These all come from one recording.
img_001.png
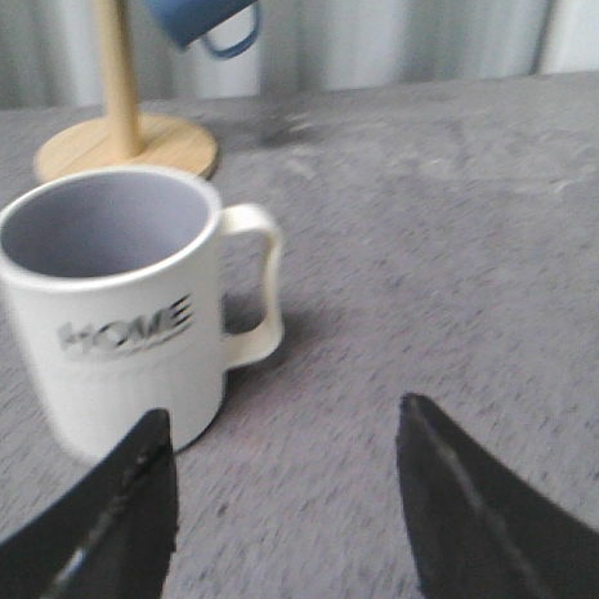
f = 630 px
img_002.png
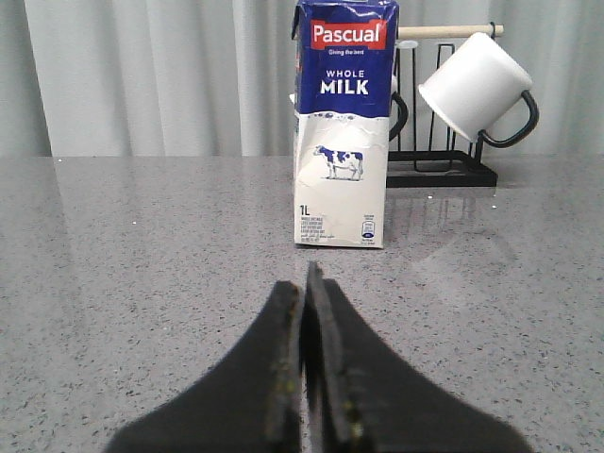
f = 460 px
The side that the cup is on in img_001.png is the left.
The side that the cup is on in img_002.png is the right.
